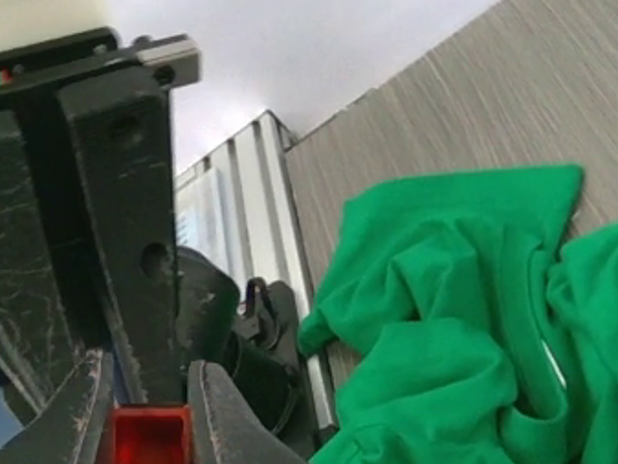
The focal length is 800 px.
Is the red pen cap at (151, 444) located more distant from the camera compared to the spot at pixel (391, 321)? no
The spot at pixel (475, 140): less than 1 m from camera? yes
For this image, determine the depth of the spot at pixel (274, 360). 51.5 cm
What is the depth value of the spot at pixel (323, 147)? 65.4 cm
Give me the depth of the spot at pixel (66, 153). 17.4 cm
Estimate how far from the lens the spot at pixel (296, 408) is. 49.9 cm
